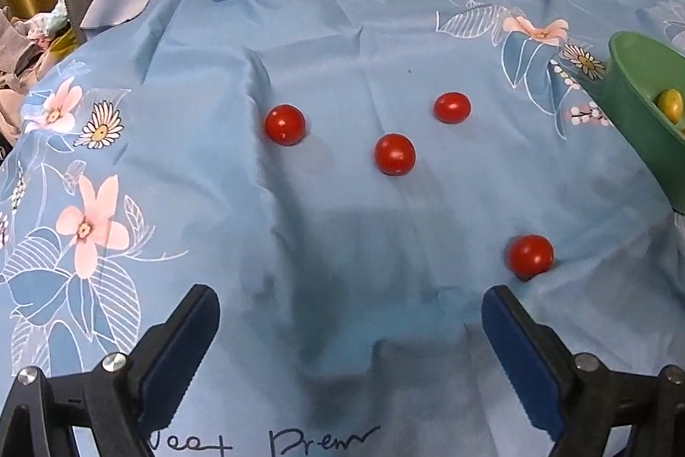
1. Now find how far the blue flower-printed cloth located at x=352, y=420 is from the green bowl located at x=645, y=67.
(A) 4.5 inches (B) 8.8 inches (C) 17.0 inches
C
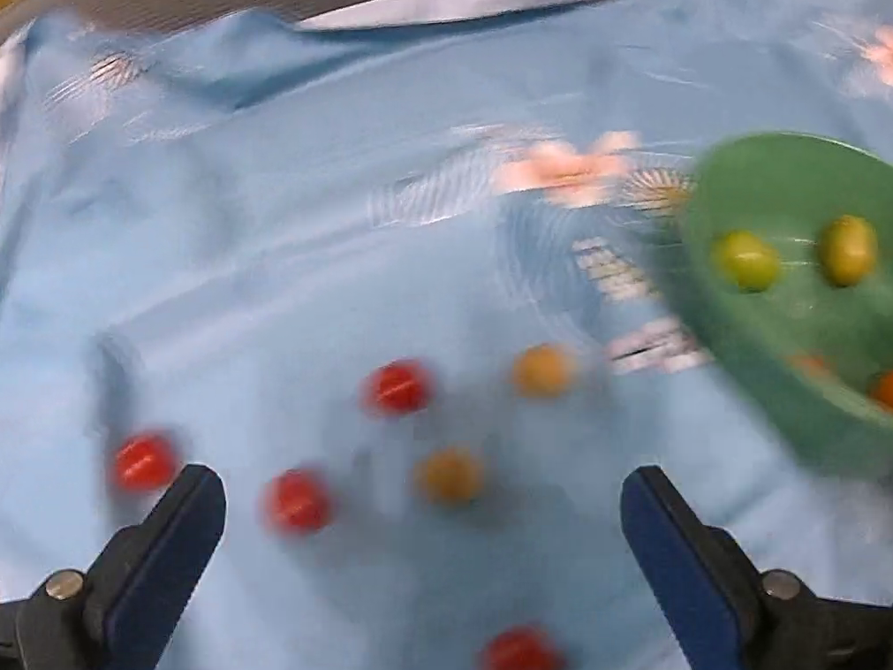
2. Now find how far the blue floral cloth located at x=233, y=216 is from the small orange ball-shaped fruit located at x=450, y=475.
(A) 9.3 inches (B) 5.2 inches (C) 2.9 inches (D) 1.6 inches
A
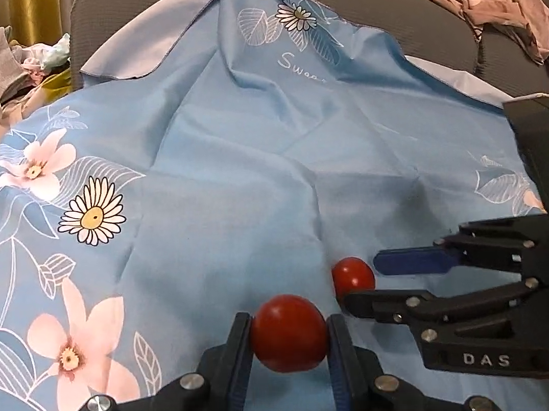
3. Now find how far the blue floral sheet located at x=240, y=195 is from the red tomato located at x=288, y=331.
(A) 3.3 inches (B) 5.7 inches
B
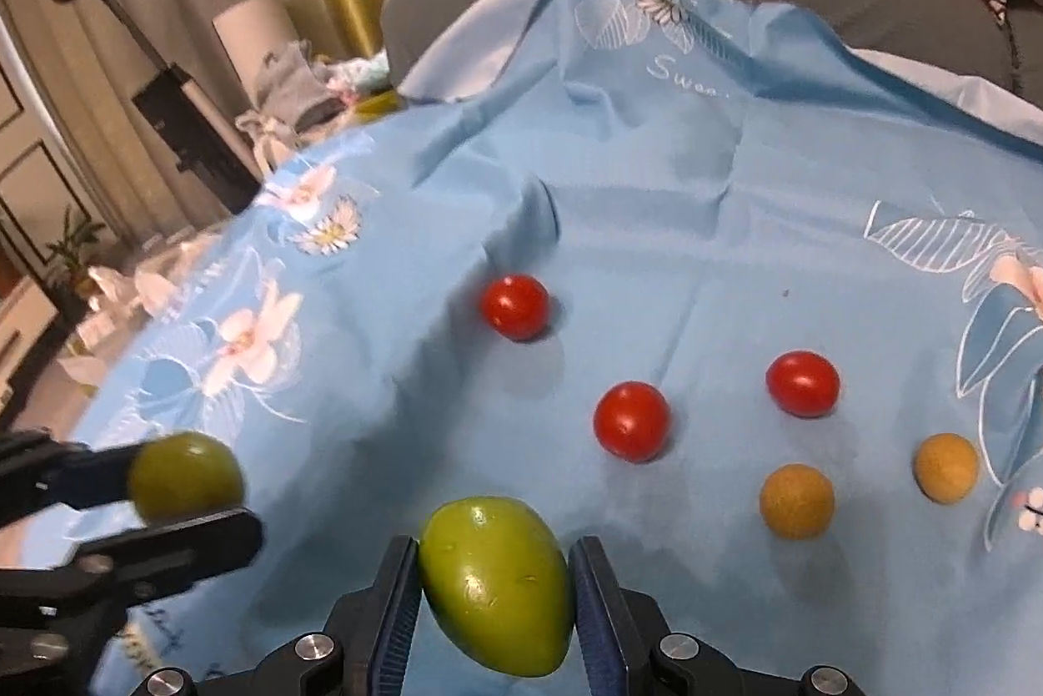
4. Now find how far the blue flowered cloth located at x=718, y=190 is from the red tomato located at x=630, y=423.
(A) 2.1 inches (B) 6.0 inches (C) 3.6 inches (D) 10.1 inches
B
